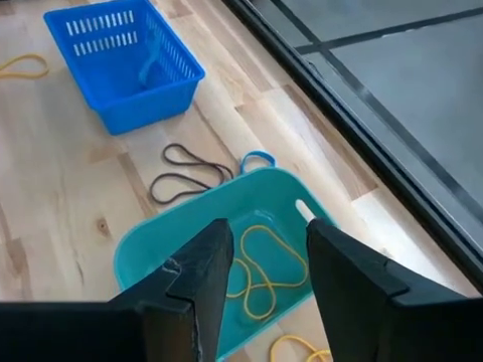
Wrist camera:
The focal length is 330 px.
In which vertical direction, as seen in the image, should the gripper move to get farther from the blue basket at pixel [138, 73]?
Down
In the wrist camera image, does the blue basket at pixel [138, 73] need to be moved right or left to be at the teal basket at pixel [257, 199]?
Right
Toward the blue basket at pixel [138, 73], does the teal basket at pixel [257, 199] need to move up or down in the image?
Up
